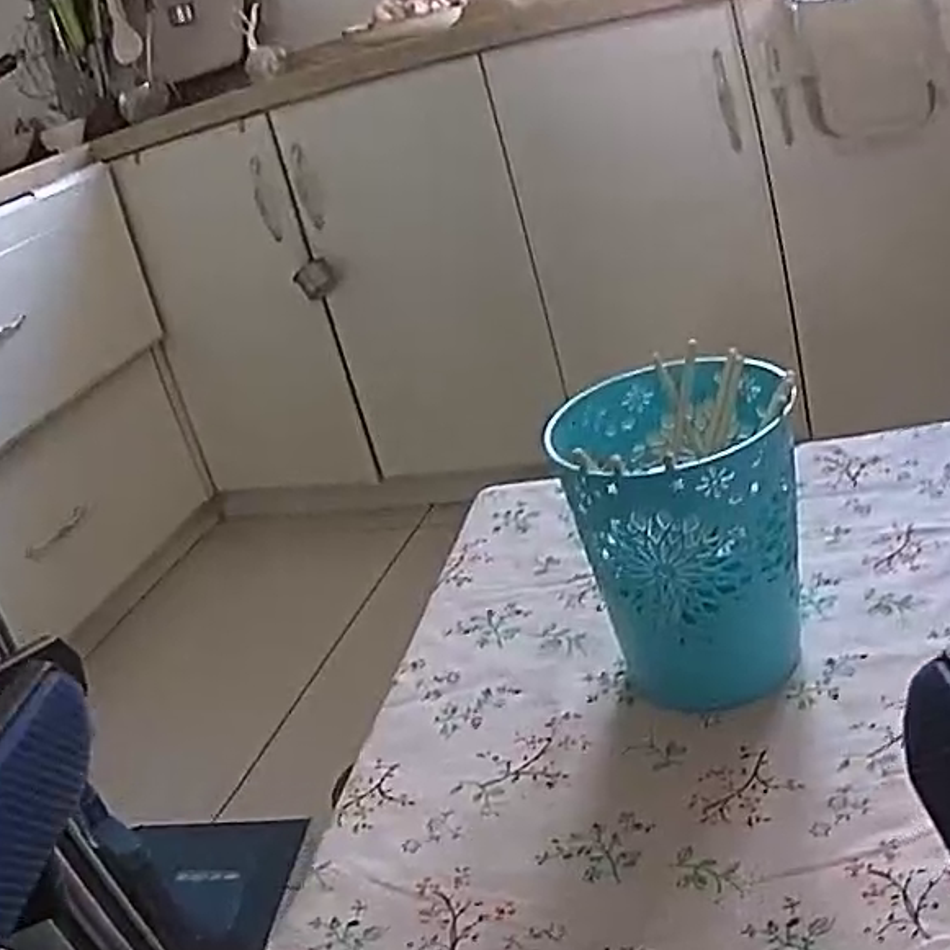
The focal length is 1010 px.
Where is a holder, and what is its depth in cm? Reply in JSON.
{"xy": [692, 543], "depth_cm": 46.5}
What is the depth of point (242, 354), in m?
1.721
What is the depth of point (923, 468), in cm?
67.2
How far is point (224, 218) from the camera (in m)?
1.613
